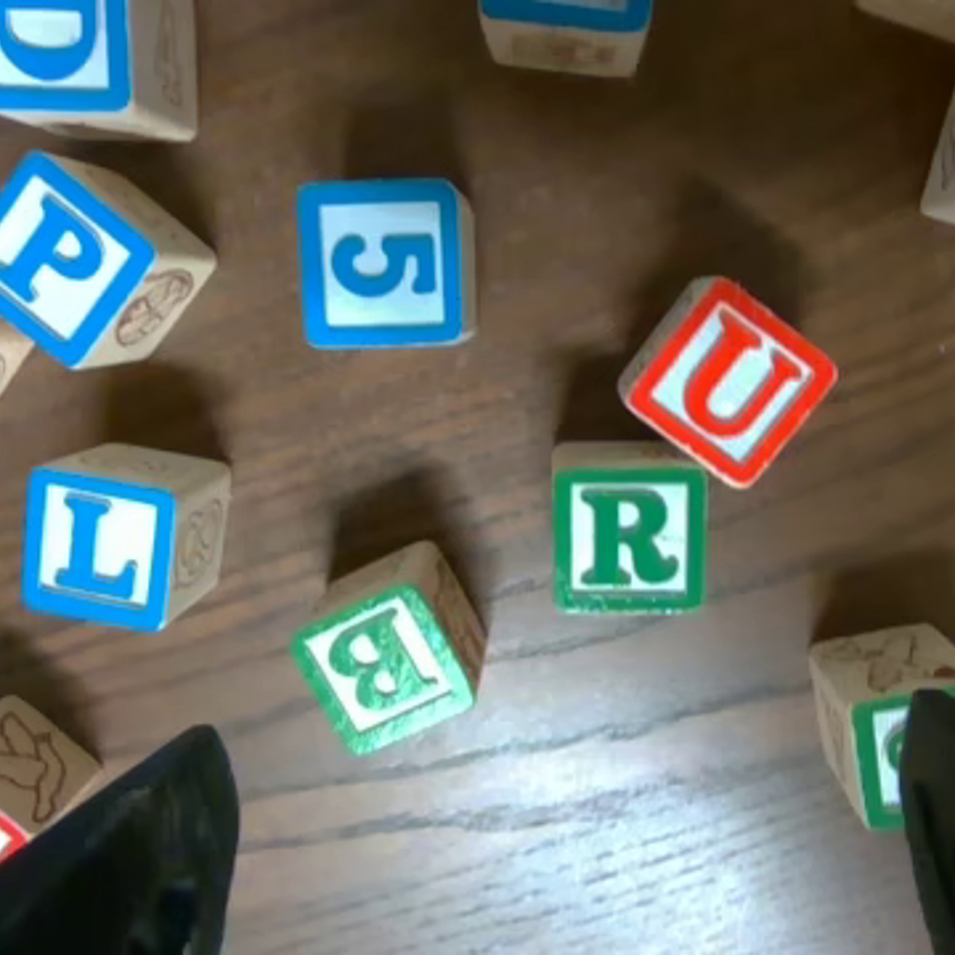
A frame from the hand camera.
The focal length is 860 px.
**Question:** Can you estimate how wide the red-edged block at column 725, row 380 actually is? Report lengths in millimetres. No need to be exact.
**Answer:** 32

**Question:** how far away is the red-edged block at column 725, row 380 from the camera in this shot
Report lengths in millimetres. No need to be exact.
**Answer:** 163

